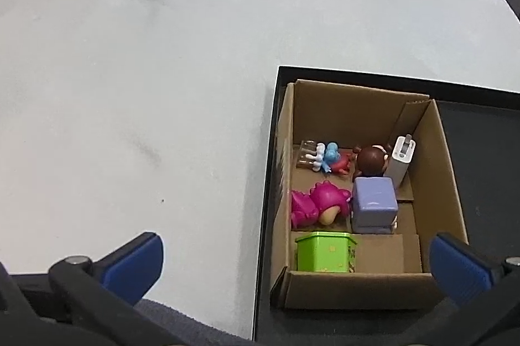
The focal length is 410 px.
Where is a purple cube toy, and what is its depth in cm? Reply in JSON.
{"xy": [374, 204], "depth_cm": 37.2}
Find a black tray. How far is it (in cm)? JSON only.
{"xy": [518, 177], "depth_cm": 46.8}
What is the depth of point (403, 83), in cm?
51.5
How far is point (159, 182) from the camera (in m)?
0.422
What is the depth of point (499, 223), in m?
0.426
